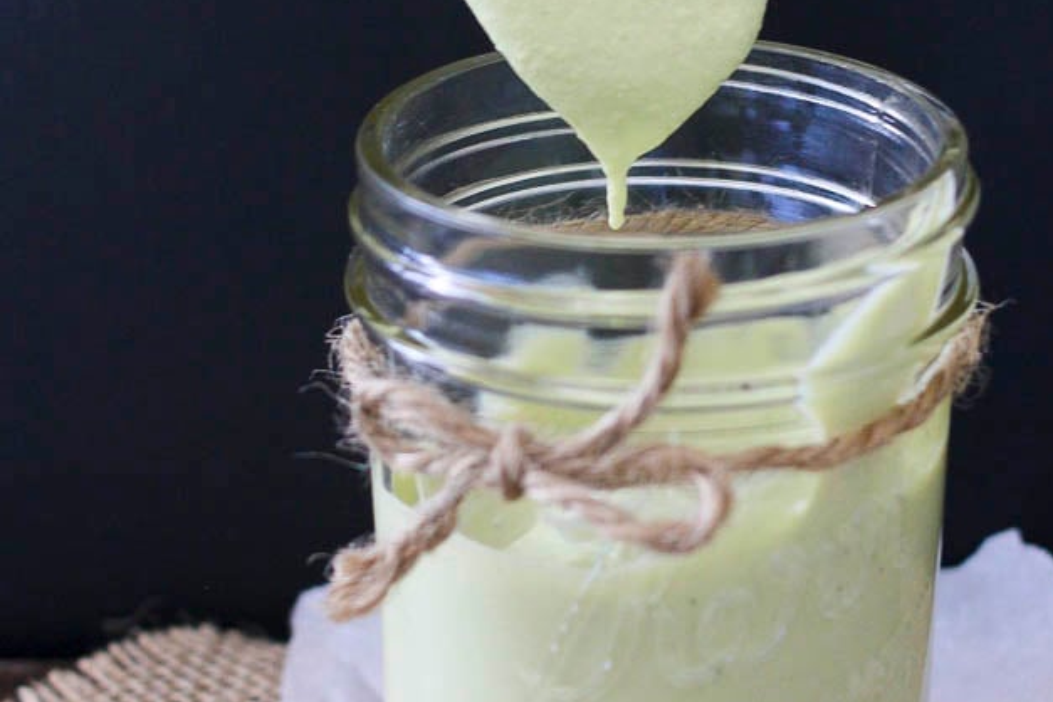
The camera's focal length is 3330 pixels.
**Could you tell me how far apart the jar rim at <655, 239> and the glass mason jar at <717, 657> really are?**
Around 0.051 metres, point to point.

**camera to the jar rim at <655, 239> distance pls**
Its depth is about 0.364 metres.

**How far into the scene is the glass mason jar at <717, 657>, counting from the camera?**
About 0.379 metres from the camera.

